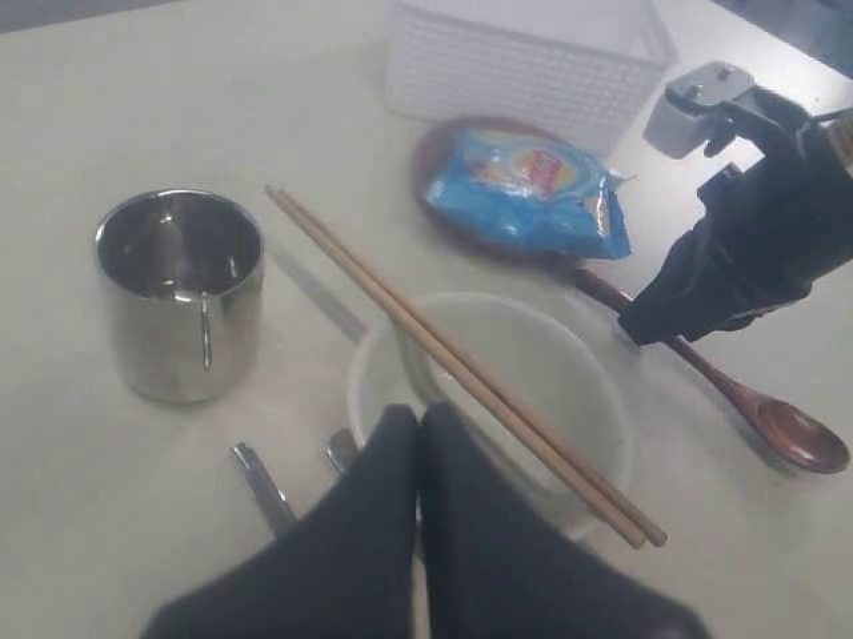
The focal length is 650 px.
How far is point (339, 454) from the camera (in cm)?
33.6
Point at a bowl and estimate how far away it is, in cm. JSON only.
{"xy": [520, 342], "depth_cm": 36.6}
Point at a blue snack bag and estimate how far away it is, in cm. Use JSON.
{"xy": [531, 193], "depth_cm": 42.6}
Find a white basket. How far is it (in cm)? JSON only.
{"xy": [569, 67], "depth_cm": 50.3}
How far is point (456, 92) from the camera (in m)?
0.538
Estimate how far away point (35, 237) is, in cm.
39.5
